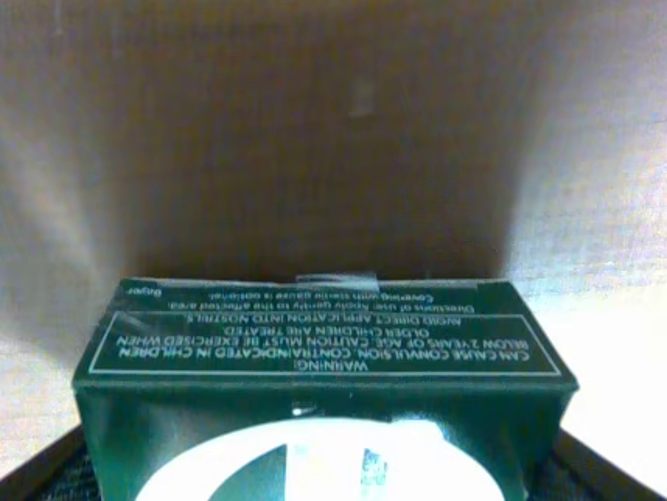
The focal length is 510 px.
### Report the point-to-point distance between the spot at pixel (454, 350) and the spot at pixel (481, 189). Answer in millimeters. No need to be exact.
Just about 24mm.

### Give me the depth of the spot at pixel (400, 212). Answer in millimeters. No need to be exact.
Estimated at 74mm.

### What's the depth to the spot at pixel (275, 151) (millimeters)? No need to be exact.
The camera is 66mm from the spot at pixel (275, 151).

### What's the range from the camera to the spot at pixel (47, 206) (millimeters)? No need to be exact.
The depth is 68mm.

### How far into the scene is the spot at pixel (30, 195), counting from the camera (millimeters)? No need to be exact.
Roughly 67mm from the viewpoint.

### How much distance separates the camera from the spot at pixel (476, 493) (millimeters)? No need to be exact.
68mm or so.

